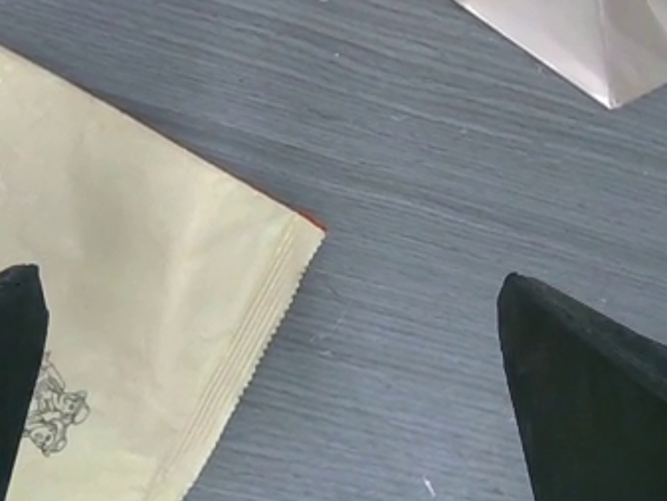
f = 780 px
what is distance of the spot at x=442, y=151 to the camera
Measure in mm. Number only. Answer: 301
Say the depth of the spot at x=339, y=153. Measure in mm. Number only. Answer: 291
Depth to the spot at x=495, y=268, please. Measure in mm. Number only. Answer: 304
